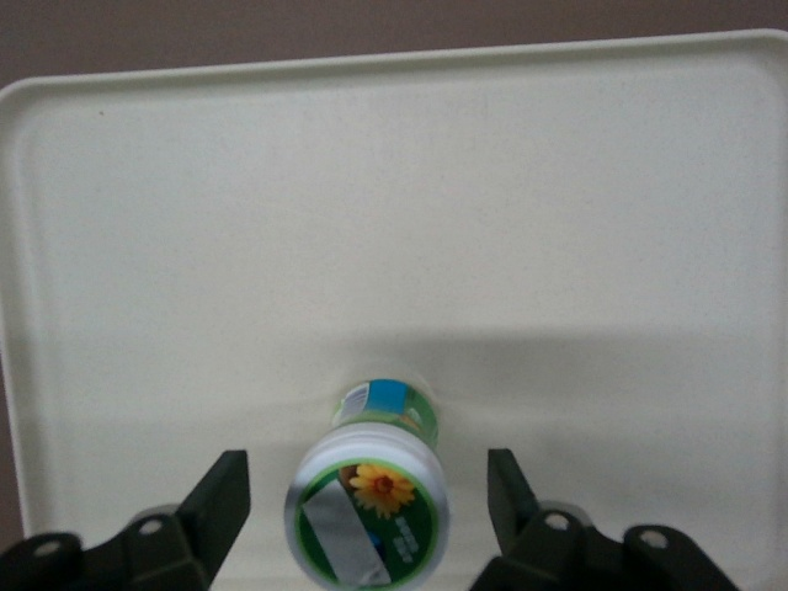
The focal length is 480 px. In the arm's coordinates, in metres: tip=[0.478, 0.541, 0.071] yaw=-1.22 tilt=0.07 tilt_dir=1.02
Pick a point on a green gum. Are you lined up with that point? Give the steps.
Green gum: pixel (368, 500)
Where the gripper would land: (369, 459)
Error right in the image ≈ 0.000 m
Error up in the image ≈ -0.012 m
Image right, in the arm's axes = (cos(yaw), sin(yaw)) = (cos(-1.22), sin(-1.22)) = (0.344, -0.939)
Image up, in the arm's axes = (-sin(yaw), cos(yaw)) = (0.939, 0.344)
Move = error right × image right + error up × image up = 0.000 × (0.344, -0.939) + (-0.012) × (0.939, 0.344) = (-0.011, -0.004) m
New position = tip + move = (0.478, 0.541) + (-0.011, -0.004) = (0.467, 0.537) m
Length of the move = √((-0.011)² + (-0.004)²) = 0.012 m
Lined up (within 0.02 m)? 0.012 < 0.02, so yes
